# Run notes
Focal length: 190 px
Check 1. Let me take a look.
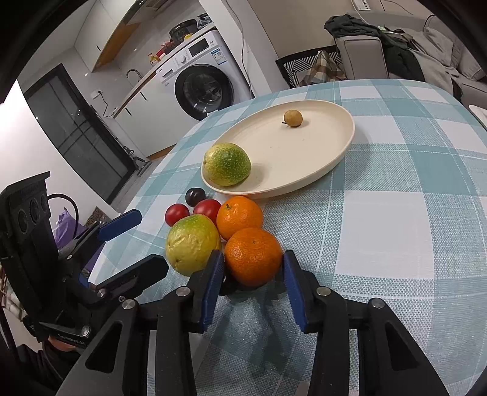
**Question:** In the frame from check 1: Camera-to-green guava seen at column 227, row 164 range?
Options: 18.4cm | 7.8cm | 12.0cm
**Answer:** 18.4cm

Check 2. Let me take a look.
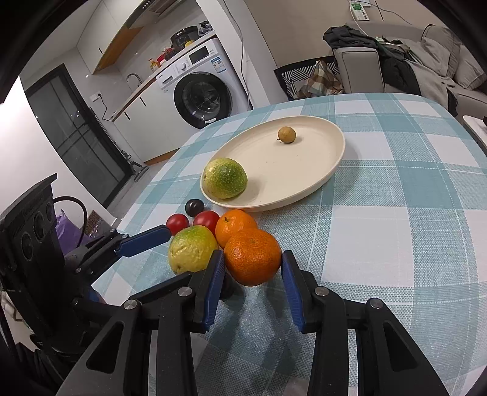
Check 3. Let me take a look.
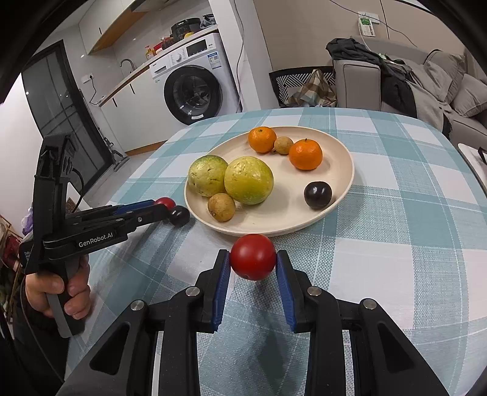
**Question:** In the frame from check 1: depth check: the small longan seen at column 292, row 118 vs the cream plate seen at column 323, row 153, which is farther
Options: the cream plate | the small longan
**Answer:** the small longan

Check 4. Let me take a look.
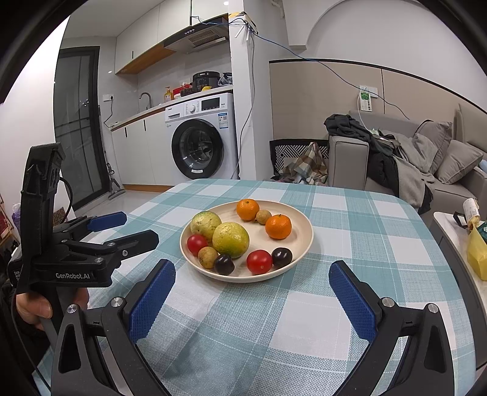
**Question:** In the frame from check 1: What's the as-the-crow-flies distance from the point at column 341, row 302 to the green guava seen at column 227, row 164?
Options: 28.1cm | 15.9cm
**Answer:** 15.9cm

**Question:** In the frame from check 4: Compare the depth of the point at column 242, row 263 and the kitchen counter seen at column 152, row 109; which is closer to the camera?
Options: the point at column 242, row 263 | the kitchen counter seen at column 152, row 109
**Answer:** the point at column 242, row 263

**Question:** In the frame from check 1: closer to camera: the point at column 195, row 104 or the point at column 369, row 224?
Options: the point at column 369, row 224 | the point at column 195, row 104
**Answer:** the point at column 369, row 224

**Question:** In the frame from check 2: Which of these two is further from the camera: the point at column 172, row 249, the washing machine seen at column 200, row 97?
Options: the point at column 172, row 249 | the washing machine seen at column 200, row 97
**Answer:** the washing machine seen at column 200, row 97

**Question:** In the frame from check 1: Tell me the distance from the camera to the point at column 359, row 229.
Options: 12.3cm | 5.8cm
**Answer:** 12.3cm

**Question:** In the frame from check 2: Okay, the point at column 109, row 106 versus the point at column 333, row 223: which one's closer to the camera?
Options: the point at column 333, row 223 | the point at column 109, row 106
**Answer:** the point at column 333, row 223

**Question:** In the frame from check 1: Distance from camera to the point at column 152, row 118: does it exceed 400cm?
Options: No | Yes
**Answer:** No

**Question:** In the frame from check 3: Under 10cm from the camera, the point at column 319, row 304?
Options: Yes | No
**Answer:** Yes

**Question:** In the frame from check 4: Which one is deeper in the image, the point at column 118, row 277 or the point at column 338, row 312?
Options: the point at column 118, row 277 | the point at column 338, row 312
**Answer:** the point at column 118, row 277

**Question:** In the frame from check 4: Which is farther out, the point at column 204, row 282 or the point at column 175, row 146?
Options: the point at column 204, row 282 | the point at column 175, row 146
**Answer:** the point at column 175, row 146

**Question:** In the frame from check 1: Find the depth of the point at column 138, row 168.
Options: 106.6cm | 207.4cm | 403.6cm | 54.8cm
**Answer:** 207.4cm

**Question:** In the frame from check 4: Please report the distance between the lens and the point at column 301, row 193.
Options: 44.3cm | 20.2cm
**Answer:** 44.3cm

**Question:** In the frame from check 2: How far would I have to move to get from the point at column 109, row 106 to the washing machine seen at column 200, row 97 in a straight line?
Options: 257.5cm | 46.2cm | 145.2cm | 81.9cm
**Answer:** 145.2cm

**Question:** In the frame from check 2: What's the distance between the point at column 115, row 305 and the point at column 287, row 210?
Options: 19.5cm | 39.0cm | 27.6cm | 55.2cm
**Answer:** 27.6cm

